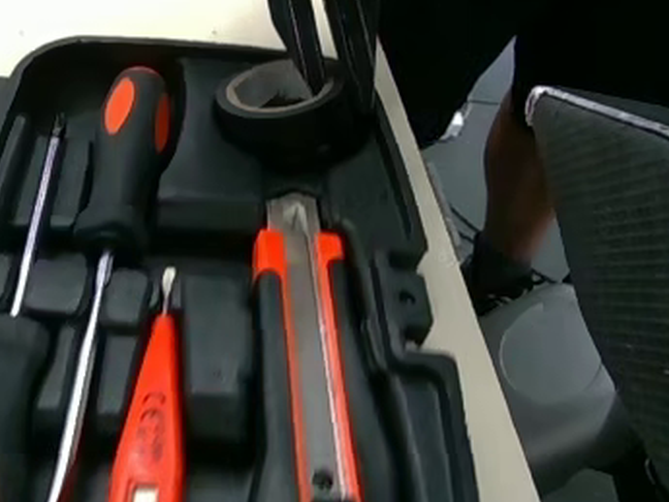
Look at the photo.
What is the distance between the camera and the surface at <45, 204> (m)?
0.248 m.
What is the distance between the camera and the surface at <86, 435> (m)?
0.202 m.
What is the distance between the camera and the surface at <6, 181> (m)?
0.247 m.
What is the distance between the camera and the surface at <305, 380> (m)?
0.214 m.
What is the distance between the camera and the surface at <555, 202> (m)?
0.101 m.
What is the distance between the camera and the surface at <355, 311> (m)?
0.237 m.
